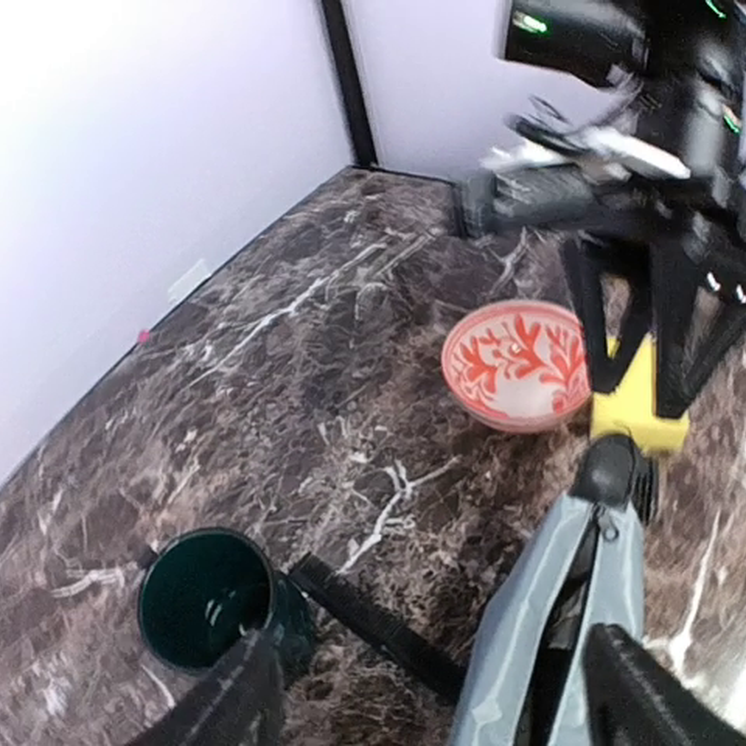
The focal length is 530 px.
(1) right or left: the red-and-white patterned plate near (513, 356) position relative to gripper in the photo?
Solution: right
(2) Which direction, right or left, gets the dark green cup over to the red-and-white patterned plate near (513, 356)?
Solution: right
(3) In the image, is the red-and-white patterned plate near (513, 356) up or down from the dark green cup?
Solution: up
